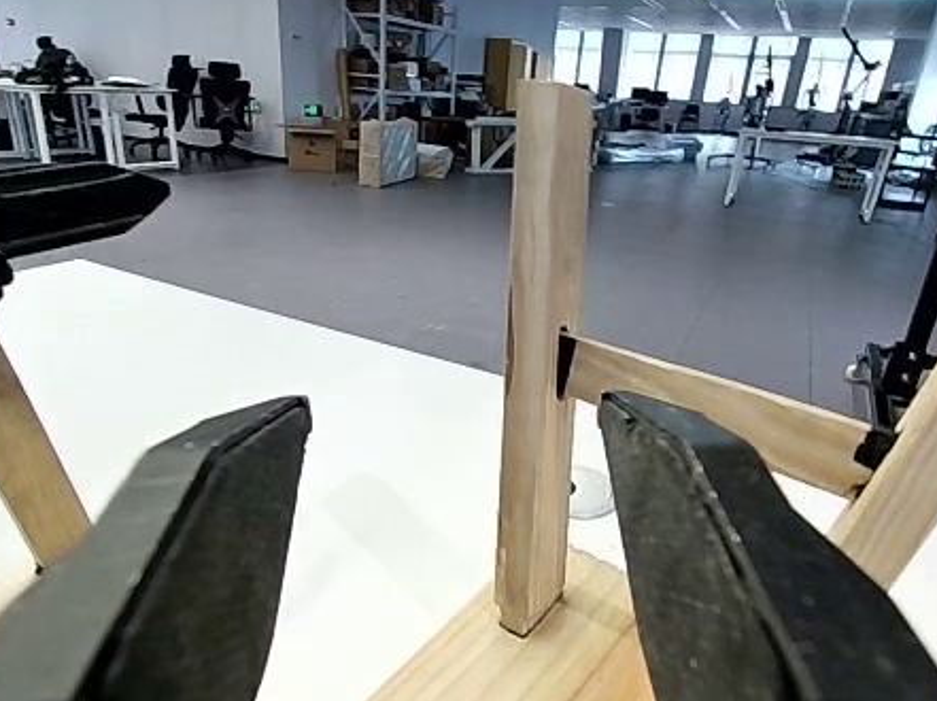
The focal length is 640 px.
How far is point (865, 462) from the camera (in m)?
0.190
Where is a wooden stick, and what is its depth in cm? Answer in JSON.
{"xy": [553, 115], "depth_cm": 21.6}
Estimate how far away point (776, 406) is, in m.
0.203
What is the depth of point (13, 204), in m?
0.236
